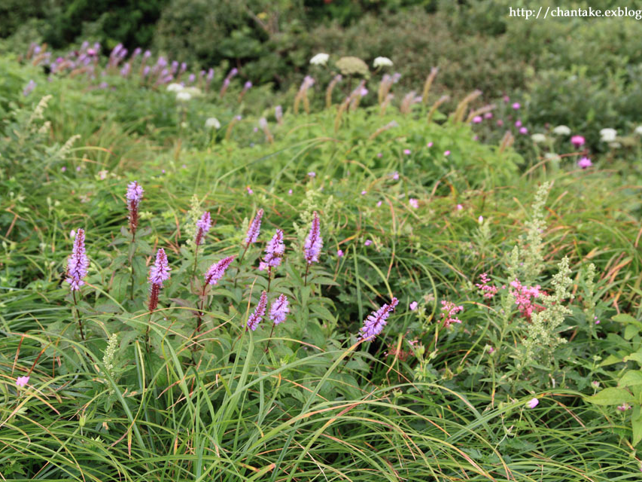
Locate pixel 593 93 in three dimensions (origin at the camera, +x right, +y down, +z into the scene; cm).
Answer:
(303, -164, 699)

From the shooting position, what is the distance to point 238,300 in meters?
2.51

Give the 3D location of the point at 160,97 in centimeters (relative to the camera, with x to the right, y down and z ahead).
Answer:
(-170, -152, 668)

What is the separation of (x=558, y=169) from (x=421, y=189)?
1.78m

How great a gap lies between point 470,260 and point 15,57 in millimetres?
5989

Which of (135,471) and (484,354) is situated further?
(484,354)

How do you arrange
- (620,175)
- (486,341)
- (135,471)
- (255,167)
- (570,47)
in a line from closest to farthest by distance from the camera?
1. (135,471)
2. (486,341)
3. (255,167)
4. (620,175)
5. (570,47)

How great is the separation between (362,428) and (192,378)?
69cm

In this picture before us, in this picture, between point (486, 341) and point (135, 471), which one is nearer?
point (135, 471)

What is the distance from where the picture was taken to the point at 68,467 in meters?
2.25

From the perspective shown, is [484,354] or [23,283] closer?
[484,354]

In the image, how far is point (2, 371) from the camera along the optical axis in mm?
2513

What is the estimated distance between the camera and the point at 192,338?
2.39 meters

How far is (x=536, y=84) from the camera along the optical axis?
7048 millimetres

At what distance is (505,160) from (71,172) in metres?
3.30

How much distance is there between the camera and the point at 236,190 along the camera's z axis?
159 inches

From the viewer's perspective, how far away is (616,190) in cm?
494

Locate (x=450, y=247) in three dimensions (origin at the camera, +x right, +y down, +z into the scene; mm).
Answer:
(740, 37, 3592)

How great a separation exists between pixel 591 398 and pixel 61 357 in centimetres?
214

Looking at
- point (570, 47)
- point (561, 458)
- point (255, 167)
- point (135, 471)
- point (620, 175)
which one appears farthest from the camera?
point (570, 47)

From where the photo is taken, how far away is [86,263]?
2.20 metres

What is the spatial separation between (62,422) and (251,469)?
716mm

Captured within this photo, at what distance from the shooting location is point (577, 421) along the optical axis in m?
2.67
